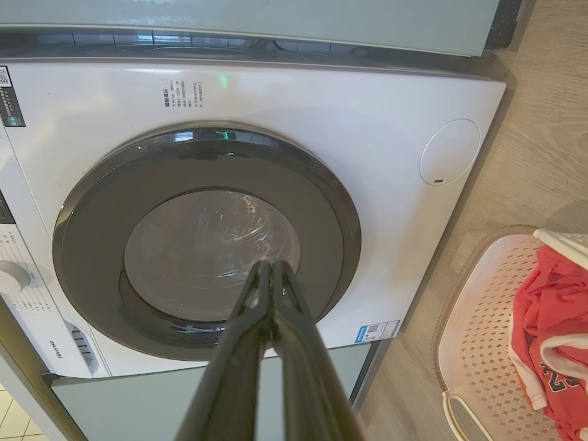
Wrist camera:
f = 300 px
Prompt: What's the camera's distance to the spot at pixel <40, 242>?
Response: 429 millimeters

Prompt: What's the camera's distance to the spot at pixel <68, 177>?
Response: 389 millimeters

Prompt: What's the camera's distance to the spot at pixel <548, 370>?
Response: 385 millimeters

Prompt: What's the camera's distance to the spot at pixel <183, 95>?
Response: 372 millimeters

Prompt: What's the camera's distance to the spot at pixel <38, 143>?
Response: 361 millimeters

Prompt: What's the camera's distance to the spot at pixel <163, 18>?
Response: 338 millimeters

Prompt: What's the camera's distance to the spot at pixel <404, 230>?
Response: 586 millimeters

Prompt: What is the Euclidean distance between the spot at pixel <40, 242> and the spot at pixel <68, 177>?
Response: 131 millimeters

